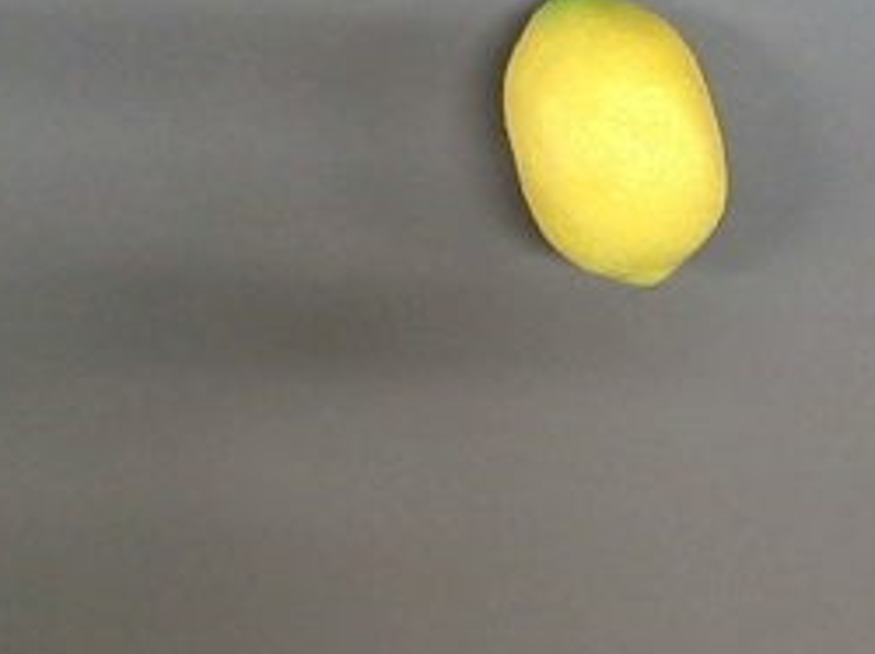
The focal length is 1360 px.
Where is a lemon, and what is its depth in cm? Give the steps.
Position in the image: (607, 96)
Edges: (516, 155), (713, 105)
Size in pixels = √((713 − 516)² + (155 − 105)²) = 203 px
True size ≈ 5.8 cm
Distance = focal length × true size / size in pixels = 1360 × 5.8 / 203 = 38.9 cm
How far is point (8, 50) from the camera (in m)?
0.425
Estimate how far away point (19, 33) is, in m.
0.424
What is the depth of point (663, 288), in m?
0.438
